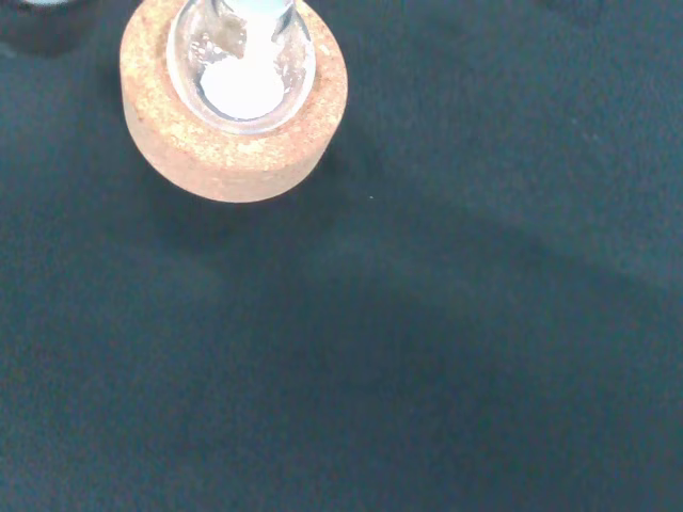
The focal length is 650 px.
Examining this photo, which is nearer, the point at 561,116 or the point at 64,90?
the point at 64,90

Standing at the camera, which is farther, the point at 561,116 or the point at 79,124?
the point at 561,116

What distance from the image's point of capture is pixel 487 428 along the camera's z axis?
9.71 inches

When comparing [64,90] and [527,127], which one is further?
[527,127]

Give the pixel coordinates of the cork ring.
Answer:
(232,154)

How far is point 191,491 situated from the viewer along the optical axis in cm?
21.2

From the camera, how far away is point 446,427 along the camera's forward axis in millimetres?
242

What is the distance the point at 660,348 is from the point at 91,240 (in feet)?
0.760

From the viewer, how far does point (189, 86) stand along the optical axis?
0.714 feet

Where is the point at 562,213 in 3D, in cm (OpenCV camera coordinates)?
(9.5, -1.9, 28.6)

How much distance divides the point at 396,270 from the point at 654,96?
0.557 ft

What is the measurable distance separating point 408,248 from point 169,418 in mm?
110

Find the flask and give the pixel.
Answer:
(243,65)

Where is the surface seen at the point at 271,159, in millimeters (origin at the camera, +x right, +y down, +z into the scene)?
(-25, -33, 222)

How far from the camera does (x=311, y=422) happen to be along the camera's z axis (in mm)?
229

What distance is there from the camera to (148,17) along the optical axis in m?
0.223

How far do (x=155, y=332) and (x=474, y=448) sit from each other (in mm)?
123

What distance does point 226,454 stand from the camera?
218 mm

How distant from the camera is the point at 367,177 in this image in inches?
10.37
